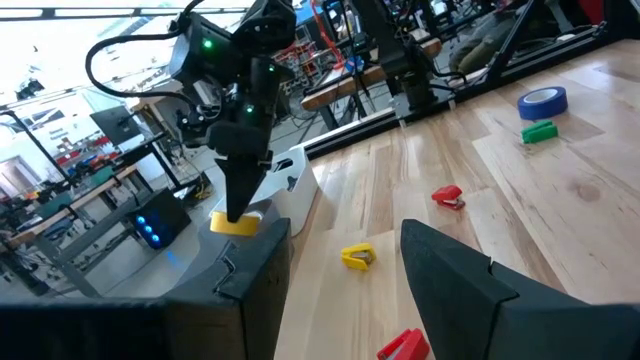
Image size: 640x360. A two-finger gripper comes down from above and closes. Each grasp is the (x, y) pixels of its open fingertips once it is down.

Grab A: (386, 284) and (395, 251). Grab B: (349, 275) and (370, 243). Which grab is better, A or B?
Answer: B

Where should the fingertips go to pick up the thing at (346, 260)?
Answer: [[336, 276], [380, 240]]

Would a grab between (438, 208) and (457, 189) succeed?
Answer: Yes

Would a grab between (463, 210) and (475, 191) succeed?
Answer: No

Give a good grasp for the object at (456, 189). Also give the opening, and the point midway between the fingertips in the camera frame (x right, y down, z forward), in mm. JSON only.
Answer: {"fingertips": [[429, 212], [462, 185]], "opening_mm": 61, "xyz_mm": [158, 19, 414]}

